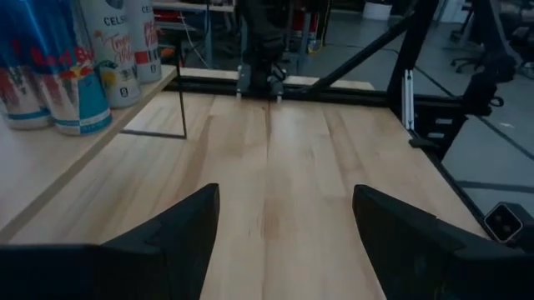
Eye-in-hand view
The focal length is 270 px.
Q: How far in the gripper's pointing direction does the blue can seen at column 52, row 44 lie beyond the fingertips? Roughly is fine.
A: Approximately 14 centimeters.
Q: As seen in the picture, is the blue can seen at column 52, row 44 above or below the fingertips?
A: In the picture, the blue can seen at column 52, row 44 is above the fingertips.
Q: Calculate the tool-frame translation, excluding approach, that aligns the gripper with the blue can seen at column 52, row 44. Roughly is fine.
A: The gripper should go 19 centimeters left and 6 centimeters up.
